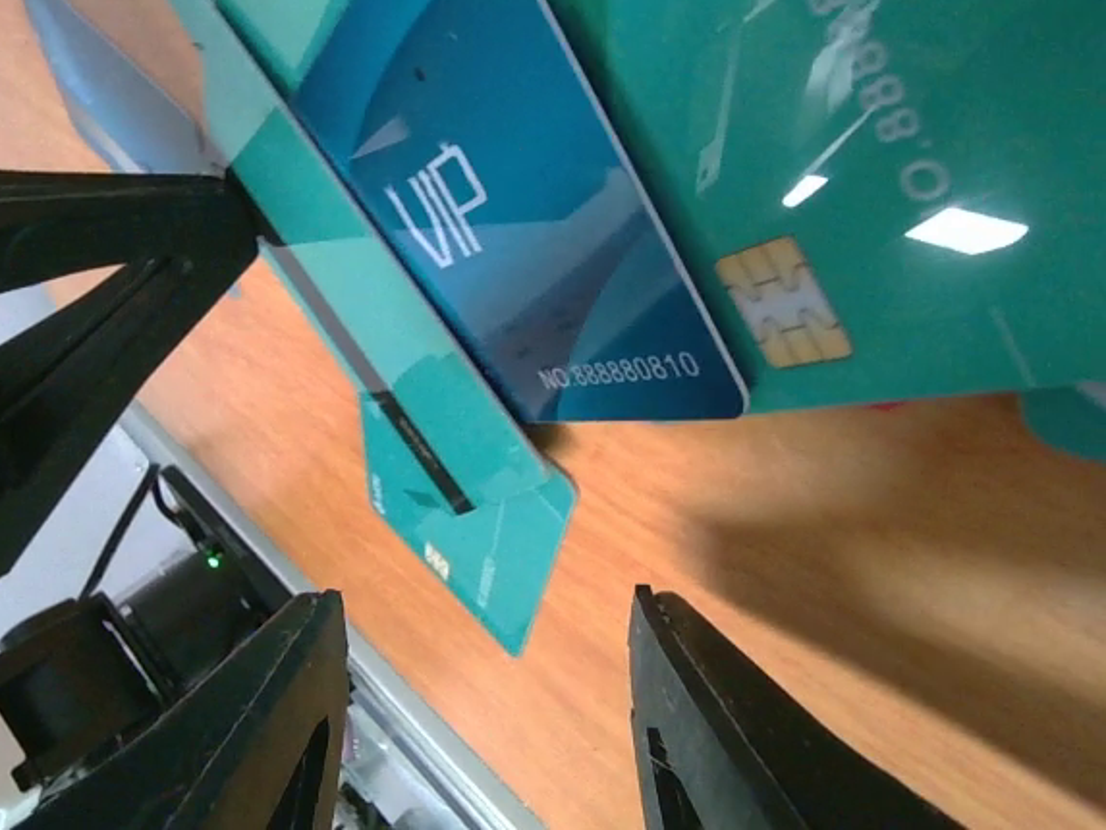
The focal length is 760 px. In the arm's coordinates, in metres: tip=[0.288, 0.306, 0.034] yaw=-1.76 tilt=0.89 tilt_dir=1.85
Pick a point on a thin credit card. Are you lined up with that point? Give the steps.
Thin credit card: pixel (446, 97)
Spot straight below the gripper: (611, 522)
Offset right in the image ≈ -0.027 m
Offset up in the image ≈ 0.055 m
Image right, in the arm's axes = (cos(yaw), sin(yaw)) = (cos(-1.76), sin(-1.76)) = (-0.188, -0.982)
Image up, in the arm's axes = (-sin(yaw), cos(yaw)) = (0.982, -0.188)
Move = offset right × image right + offset up × image up = -0.027 × (-0.188, -0.982) + 0.055 × (0.982, -0.188) = (0.059, 0.016) m
Target = tip + move = (0.288, 0.306) + (0.059, 0.016) = (0.347, 0.322) m
Length of the move = √(0.059² + 0.016²) = 0.061 m
Lined up (within 0.02 m)? 0.061 ≥ 0.02, so no
